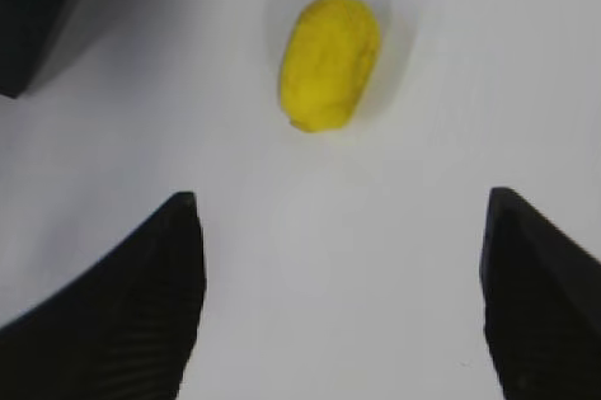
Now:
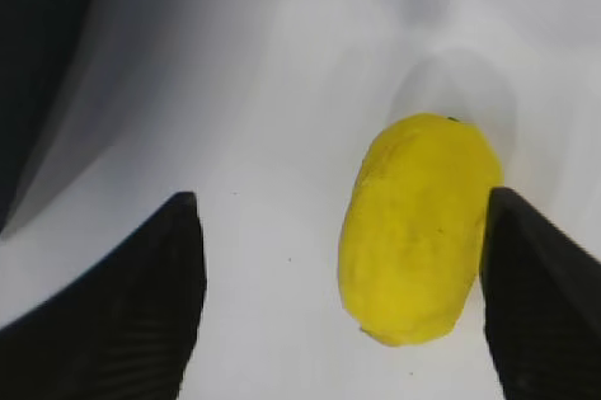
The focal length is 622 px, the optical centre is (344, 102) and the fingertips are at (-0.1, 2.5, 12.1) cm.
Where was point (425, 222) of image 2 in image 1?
[331, 48]
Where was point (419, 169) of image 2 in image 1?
[329, 18]
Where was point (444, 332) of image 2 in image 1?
[342, 120]
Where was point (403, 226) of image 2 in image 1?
[318, 51]
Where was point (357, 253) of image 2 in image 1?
[290, 68]
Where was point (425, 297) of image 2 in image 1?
[329, 93]
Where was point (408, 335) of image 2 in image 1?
[318, 120]
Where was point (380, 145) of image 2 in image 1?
[306, 8]
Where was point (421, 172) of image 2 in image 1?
[330, 19]
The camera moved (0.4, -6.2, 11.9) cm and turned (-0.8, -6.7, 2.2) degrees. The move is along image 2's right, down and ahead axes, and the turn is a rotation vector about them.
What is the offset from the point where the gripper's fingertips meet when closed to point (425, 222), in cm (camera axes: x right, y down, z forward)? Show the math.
Match in image 1: (331, 48)
Lens distortion: small
Without the rotation = (331, 48) rotated by (0.8, 6.7, -2.2) degrees = (402, 38)
Disparity in y = 38 − 222 = -184 px
Pixels from centre = 38 − 102 = -64 px
Depth = (focal length × move down − pixels from centre × move ahead) ÷ disparity = (622 × (-6.2) − (-64) × 11.9) ÷ (-184) = (-3856.4 − (-761.6)) ÷ (-184) = -3094.8 ÷ (-184) = 16.8 cm
Right of the camera = (x − centre x) × depth ÷ focal length = (425 − 344) × 16.8 ÷ 622 = 2.2 cm
Down from the camera = (y − centre y) × depth ÷ focal length = (222 − 102) × 16.8 ÷ 622 = 3.2 cm
Offset = (right, down, depth) − fingertips = (2.2, 3.2, 16.8) − (-0.1, 2.5, 12.1) = (2.3, 0.7, 4.7) cm
Between the fingers? no
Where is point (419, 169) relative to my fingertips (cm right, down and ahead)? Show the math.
Match in image 1: (329, 18)
Lens distortion: small
Without the rotation = (329, 18) rotated by (0.8, 6.7, -2.2) degrees = (399, 8)
Disparity in y = 8 − 169 = -161 px
Pixels from centre = 8 − 102 = -94 px
Depth = (focal length × move down − pixels from centre × move ahead) ÷ disparity = (622 × (-6.2) − (-94) × 11.9) ÷ (-161) = (-3856.4 − (-1118.6)) ÷ (-161) = -2737.8 ÷ (-161) = 17.0 cm
Right of the camera = (x − centre x) × depth ÷ focal length = (419 − 344) × 17.0 ÷ 622 = 2.0 cm
Down from the camera = (y − centre y) × depth ÷ focal length = (169 − 102) × 17.0 ÷ 622 = 1.8 cm
Offset = (right, down, depth) − fingertips = (2.0, 1.8, 17.0) − (-0.1, 2.5, 12.1) = (2.1, -0.7, 4.9) cm
Between the fingers? no
